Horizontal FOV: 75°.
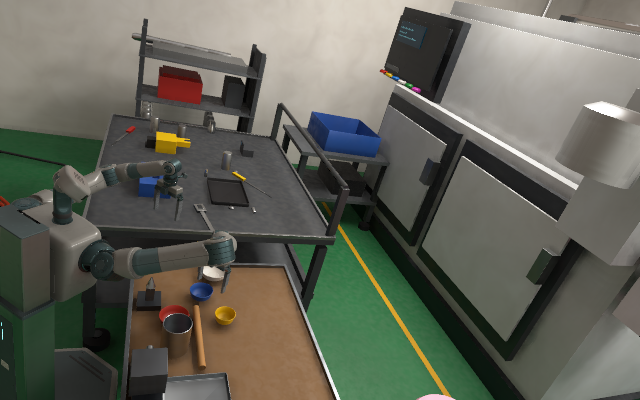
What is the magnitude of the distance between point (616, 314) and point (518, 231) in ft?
2.513

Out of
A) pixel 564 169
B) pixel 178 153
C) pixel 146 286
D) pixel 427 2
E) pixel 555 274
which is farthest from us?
pixel 427 2

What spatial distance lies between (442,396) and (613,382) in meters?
1.690

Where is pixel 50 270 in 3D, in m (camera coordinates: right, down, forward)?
(-1.000, 0.261, 1.560)

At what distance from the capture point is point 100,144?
4.910 meters

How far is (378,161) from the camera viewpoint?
434.6cm

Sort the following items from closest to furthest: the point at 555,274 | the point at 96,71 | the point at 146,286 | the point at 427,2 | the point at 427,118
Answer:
the point at 146,286
the point at 555,274
the point at 427,118
the point at 96,71
the point at 427,2

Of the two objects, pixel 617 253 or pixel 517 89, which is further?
pixel 517 89

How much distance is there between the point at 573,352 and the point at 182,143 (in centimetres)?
296.0

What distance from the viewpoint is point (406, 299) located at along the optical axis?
3808mm

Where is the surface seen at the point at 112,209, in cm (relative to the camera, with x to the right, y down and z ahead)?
(-113.1, 5.2, 229.3)

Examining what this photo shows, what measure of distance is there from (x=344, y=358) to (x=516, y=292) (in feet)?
4.151

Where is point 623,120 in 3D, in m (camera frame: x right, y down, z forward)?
(1.323, -0.347, 1.834)

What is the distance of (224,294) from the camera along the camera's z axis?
2084mm

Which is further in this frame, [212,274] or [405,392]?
[405,392]

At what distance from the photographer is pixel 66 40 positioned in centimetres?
441.0

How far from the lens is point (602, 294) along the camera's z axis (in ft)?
7.992

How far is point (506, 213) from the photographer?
2.974 meters

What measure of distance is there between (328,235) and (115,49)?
3544 mm

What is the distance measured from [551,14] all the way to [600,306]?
17.177ft

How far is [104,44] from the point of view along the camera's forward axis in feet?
14.880

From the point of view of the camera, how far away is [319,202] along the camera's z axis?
509.8 centimetres
